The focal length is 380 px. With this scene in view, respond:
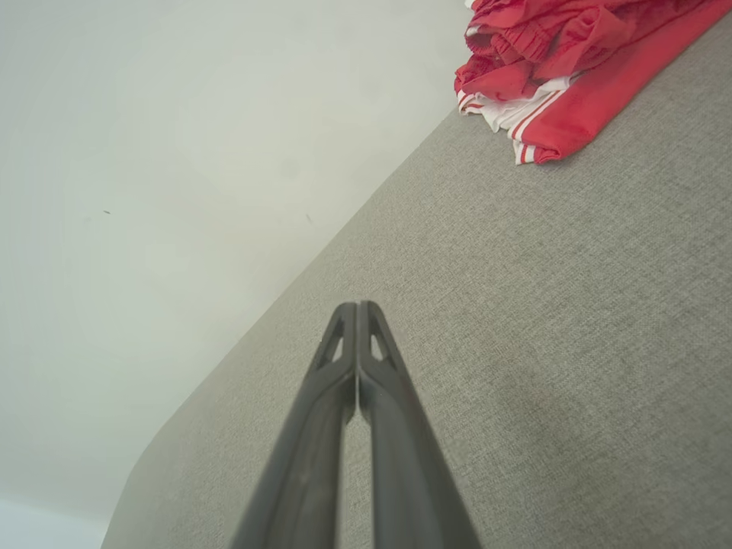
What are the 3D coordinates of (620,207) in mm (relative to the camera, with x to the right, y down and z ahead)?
(127, -33, 186)

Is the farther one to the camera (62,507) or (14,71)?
(62,507)

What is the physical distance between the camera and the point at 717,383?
120 millimetres

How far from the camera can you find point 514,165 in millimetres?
271

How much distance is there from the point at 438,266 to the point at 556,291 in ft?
0.312

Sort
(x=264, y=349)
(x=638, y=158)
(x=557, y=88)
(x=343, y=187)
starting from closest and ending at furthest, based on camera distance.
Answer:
(x=638, y=158), (x=557, y=88), (x=264, y=349), (x=343, y=187)

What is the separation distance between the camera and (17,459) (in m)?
0.802

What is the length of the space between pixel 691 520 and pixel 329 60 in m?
0.571

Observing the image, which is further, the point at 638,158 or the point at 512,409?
the point at 638,158

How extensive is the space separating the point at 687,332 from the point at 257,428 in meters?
0.308

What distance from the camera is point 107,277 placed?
2.059 ft

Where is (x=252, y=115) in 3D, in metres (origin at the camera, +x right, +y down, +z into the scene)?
(-0.158, -0.222, 0.541)

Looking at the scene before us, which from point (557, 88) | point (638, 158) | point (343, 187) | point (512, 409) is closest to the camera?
point (512, 409)

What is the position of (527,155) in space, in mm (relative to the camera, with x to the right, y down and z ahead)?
(107, -79, 254)

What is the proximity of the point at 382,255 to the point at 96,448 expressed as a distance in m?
0.877

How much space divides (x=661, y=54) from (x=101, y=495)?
126.4 centimetres

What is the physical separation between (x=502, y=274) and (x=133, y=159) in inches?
21.90

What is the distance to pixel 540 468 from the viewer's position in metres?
0.144

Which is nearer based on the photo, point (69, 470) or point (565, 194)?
point (565, 194)

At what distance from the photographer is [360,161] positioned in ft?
1.912

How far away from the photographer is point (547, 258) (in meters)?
0.199

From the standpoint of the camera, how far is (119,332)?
0.677 m

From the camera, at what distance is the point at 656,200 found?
174 mm
